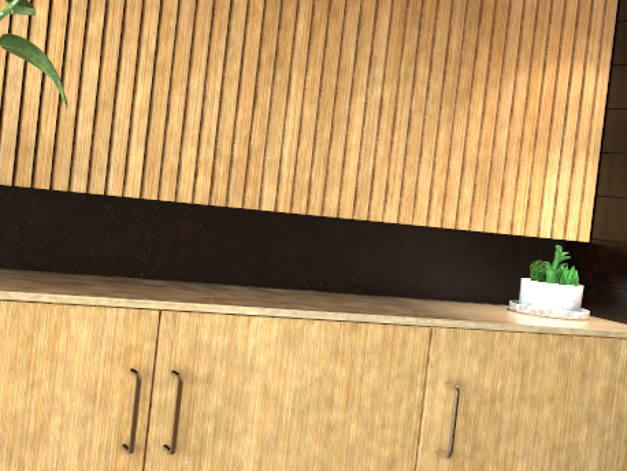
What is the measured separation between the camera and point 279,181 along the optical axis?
5512mm

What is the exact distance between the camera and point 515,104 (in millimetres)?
6011

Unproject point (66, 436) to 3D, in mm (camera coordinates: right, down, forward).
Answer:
(-933, 757, 4543)

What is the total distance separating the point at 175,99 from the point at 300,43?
65 centimetres

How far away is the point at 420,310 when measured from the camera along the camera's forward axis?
18.1ft

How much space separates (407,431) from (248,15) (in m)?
1.94

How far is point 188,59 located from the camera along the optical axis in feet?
17.2

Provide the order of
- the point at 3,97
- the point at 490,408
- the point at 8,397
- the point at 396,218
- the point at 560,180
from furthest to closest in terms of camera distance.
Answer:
the point at 560,180 → the point at 396,218 → the point at 490,408 → the point at 3,97 → the point at 8,397

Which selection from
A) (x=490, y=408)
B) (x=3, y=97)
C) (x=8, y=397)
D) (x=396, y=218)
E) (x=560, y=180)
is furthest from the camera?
(x=560, y=180)

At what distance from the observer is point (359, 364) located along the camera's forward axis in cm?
507

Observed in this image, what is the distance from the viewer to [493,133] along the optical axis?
5971 mm

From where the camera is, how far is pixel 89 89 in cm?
508

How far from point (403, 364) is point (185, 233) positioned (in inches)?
46.1

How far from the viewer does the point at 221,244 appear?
5616 millimetres

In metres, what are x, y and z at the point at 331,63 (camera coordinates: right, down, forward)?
(0.08, -0.79, 5.56)

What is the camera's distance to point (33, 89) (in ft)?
16.3

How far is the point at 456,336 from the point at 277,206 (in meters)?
0.99

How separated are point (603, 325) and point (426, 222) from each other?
949 mm

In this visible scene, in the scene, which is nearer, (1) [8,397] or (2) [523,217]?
(1) [8,397]

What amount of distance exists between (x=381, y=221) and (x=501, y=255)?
0.86 m

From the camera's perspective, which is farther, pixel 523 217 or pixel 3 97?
pixel 523 217

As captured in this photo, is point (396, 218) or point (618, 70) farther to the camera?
point (618, 70)

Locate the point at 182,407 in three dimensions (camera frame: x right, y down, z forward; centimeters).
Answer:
(-51, 67, 474)
